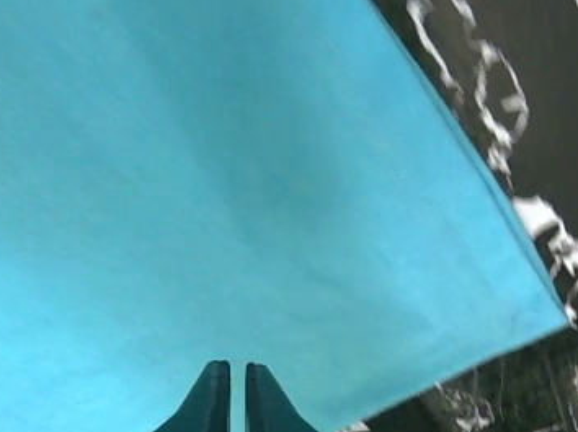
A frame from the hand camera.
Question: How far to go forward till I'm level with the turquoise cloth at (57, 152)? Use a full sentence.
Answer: In the pointing direction, the distance still to close between the jaws and the turquoise cloth at (57, 152) is 4.7cm.

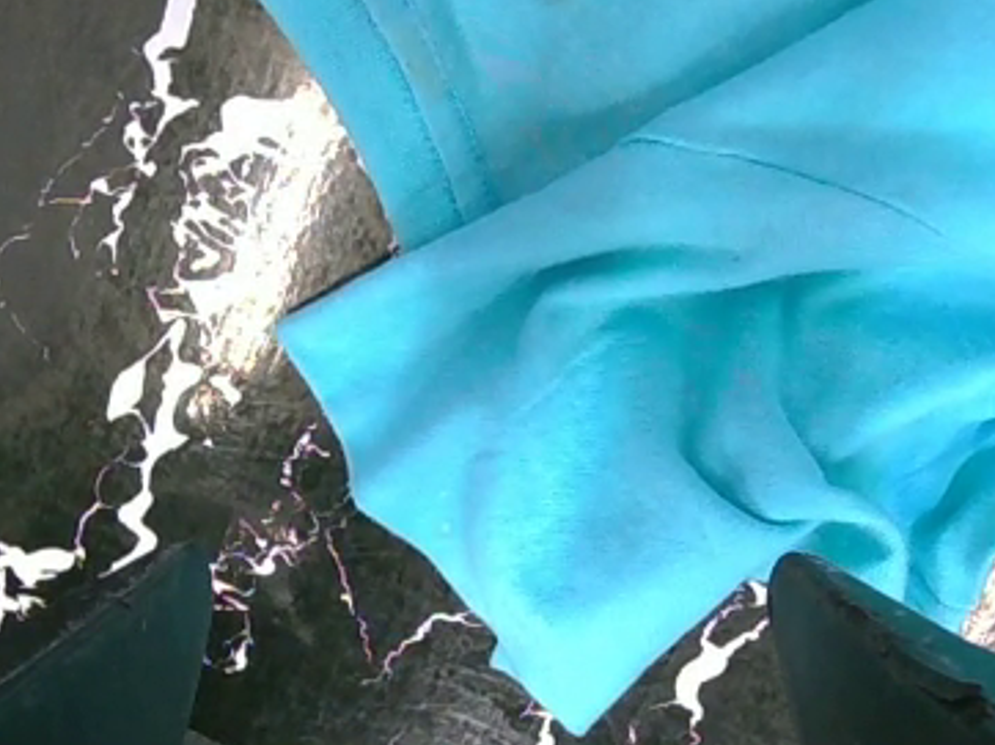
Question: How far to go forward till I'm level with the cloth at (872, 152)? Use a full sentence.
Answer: In the pointing direction, the distance still to close between the jaws and the cloth at (872, 152) is 7.6cm.

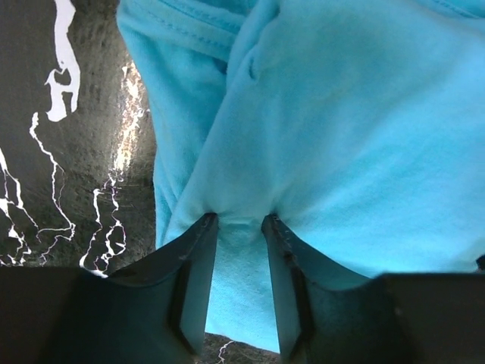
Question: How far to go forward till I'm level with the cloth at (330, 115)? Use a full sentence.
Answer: In the pointing direction, the distance still to close between the jaws and the cloth at (330, 115) is 1.3cm.

